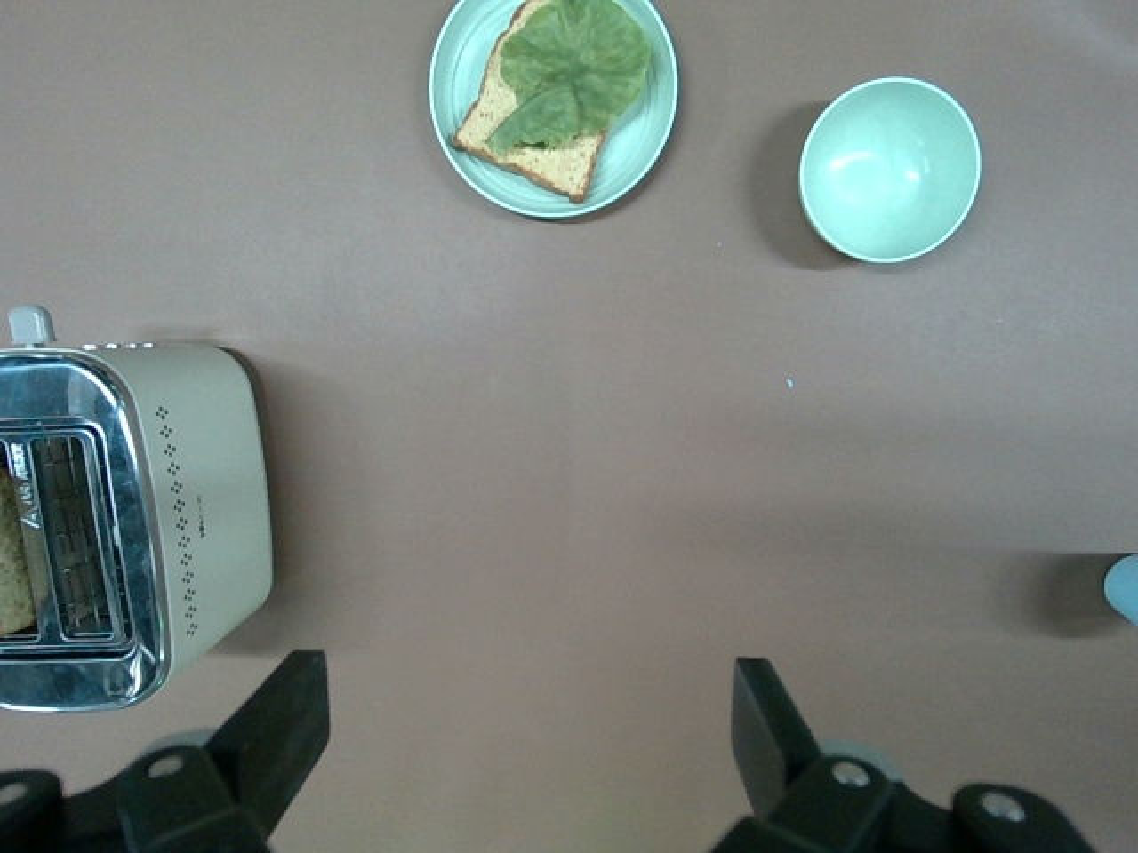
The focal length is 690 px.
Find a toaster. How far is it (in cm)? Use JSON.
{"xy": [132, 457], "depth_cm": 45.0}
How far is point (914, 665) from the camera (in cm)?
62.8
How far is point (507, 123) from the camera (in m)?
0.540
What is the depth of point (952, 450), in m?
0.598
